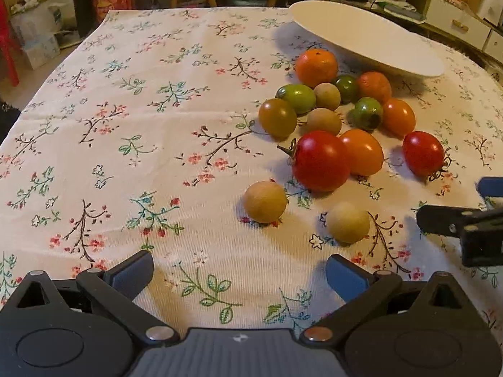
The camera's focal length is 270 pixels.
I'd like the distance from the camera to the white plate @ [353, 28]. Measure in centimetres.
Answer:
Approximately 31.6 cm.
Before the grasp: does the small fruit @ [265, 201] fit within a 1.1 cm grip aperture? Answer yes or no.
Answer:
No
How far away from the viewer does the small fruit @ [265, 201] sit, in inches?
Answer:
Maybe 6.0 in.
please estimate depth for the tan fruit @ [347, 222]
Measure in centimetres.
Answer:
About 14.9 cm from the camera.
